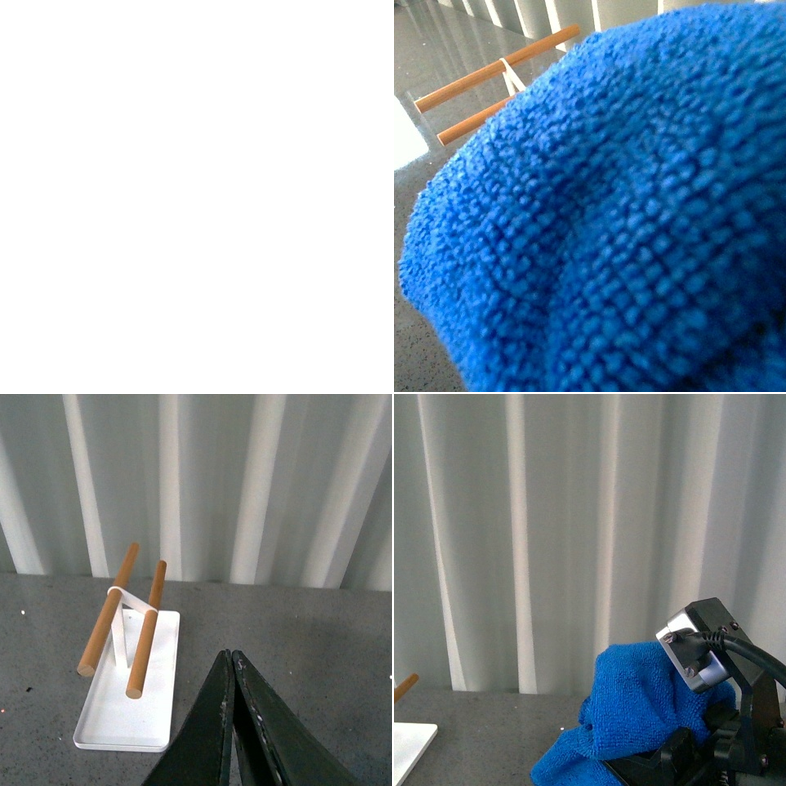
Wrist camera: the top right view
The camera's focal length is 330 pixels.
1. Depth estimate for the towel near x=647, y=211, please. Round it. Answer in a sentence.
The camera is separated from the towel near x=647, y=211 by 5 cm.
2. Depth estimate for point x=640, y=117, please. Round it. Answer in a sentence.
The camera is separated from point x=640, y=117 by 6 cm.
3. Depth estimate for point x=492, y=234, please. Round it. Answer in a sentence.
The camera is separated from point x=492, y=234 by 6 cm.
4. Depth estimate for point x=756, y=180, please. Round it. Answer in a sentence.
The camera is separated from point x=756, y=180 by 5 cm.
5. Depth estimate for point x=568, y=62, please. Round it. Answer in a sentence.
The camera is separated from point x=568, y=62 by 8 cm.
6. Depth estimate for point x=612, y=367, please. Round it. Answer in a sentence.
The camera is separated from point x=612, y=367 by 5 cm.
